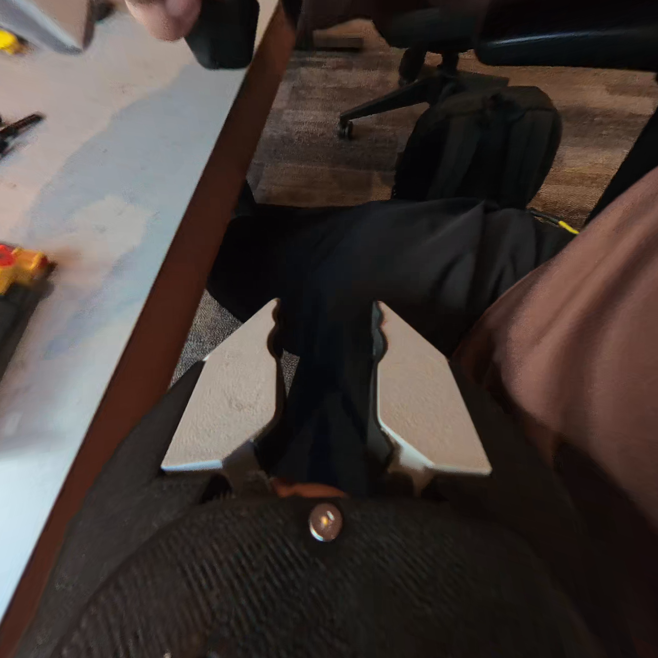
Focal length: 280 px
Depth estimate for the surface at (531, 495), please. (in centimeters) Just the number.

5.7

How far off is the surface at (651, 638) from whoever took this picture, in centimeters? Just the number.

6.9

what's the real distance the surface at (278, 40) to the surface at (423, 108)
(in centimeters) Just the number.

124.6

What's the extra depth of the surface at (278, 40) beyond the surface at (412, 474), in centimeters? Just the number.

12.6

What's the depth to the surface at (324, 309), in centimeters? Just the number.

19.9

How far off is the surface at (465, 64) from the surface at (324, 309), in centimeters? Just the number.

159.2

